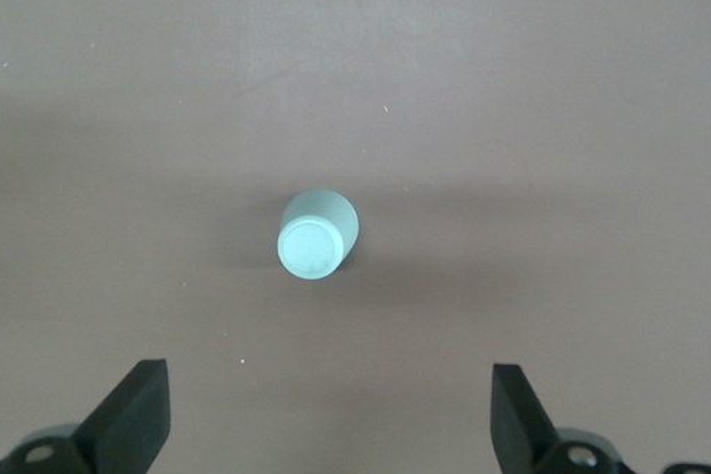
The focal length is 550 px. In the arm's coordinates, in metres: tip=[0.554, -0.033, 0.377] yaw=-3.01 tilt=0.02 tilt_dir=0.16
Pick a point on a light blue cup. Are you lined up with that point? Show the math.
Light blue cup: pixel (320, 224)
Where the gripper would land: (366, 192)
Error right in the picture ≈ -0.037 m
Error up in the picture ≈ -0.015 m
Picture right, in the arm's axes = (cos(yaw), sin(yaw)) = (cos(-3.01), sin(-3.01)) = (-0.991, -0.131)
Picture up, in the arm's axes = (-sin(yaw), cos(yaw)) = (0.131, -0.991)
Move = error right × picture right + error up × picture up = -0.037 × (-0.991, -0.131) + (-0.015) × (0.131, -0.991) = (0.035, 0.020) m
Target = tip + move = (0.554, -0.033) + (0.035, 0.020) = (0.589, -0.013) m
Length of the move = √(0.035² + 0.020²) = 0.040 m
Lined up (within 0.02 m)? 0.040 ≥ 0.02, so no
